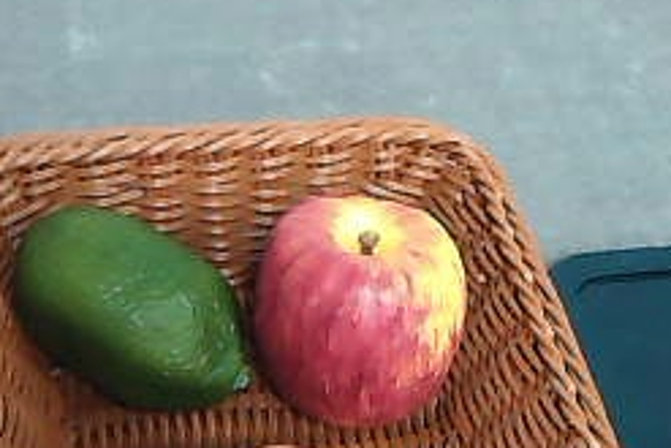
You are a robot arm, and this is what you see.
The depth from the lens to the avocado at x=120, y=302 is 38.6 centimetres.
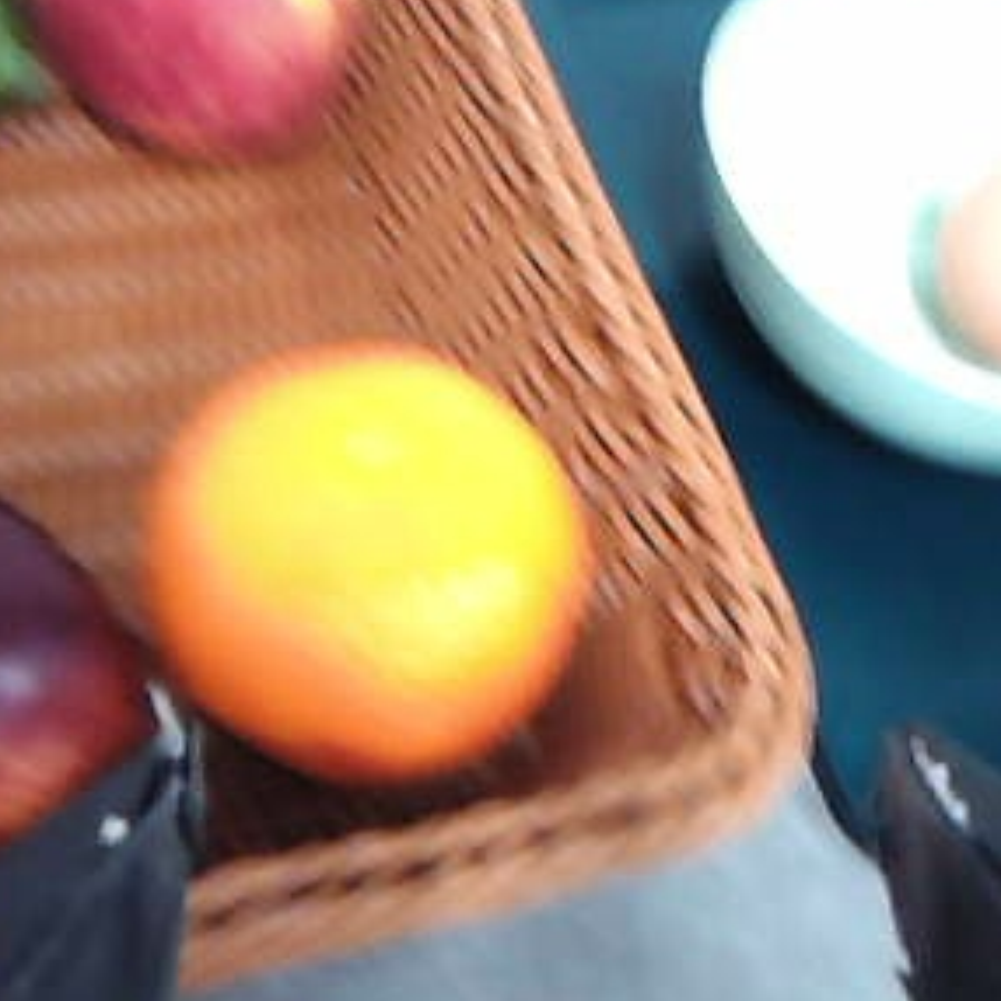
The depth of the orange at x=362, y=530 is 25.8 centimetres.
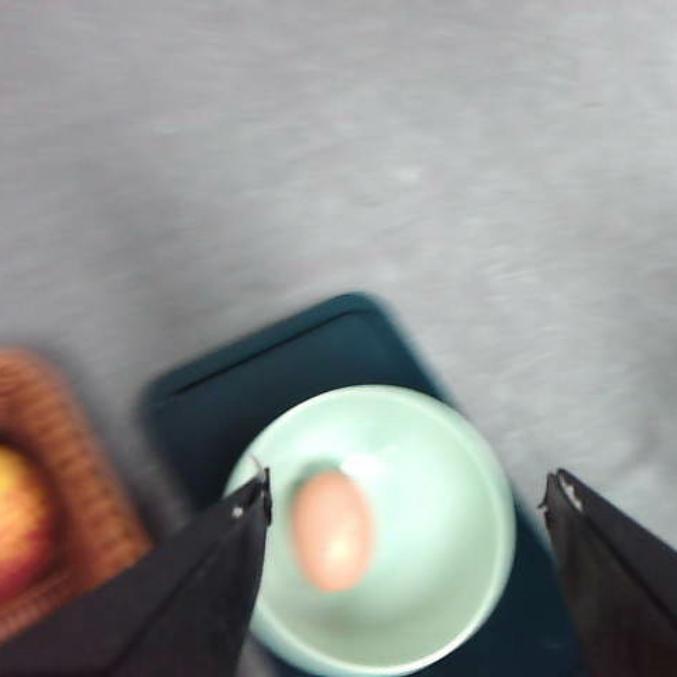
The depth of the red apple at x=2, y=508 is 27.4 centimetres.
